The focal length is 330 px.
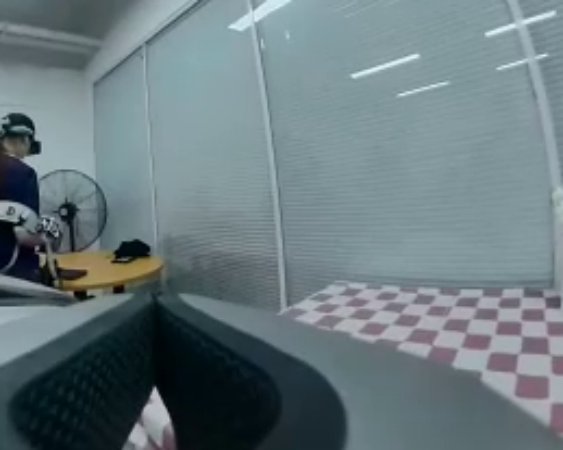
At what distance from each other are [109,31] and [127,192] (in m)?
1.577

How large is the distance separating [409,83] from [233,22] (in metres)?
1.022

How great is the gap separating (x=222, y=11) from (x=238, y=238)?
1.303m

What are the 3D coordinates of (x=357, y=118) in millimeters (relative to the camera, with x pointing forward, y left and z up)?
(1331, -323, 414)

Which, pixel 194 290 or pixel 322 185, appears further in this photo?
pixel 194 290

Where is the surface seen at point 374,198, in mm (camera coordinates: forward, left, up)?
(1351, -368, 93)

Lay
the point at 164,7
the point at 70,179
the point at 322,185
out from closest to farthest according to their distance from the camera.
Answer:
the point at 322,185, the point at 164,7, the point at 70,179

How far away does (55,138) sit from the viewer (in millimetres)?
2558

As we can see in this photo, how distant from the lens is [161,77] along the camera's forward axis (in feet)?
6.662

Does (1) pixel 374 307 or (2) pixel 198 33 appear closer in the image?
(1) pixel 374 307

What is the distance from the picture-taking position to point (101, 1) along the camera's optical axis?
7.956ft

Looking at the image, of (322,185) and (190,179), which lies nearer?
(322,185)

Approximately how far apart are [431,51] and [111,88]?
256.2 cm

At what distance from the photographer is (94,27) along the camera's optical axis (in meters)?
2.548

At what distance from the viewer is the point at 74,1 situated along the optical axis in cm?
237.8

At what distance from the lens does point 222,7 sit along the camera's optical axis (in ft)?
5.281

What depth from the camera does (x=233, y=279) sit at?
1.872m

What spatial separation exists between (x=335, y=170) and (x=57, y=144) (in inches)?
104.77

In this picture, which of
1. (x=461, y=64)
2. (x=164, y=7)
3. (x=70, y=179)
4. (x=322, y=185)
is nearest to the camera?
(x=461, y=64)

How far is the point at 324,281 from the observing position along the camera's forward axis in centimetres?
154.1

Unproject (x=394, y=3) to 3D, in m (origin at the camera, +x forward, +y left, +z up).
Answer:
(1.130, -0.498, 0.812)

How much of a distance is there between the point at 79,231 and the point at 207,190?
162.7cm

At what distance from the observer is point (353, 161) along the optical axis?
137.5 cm
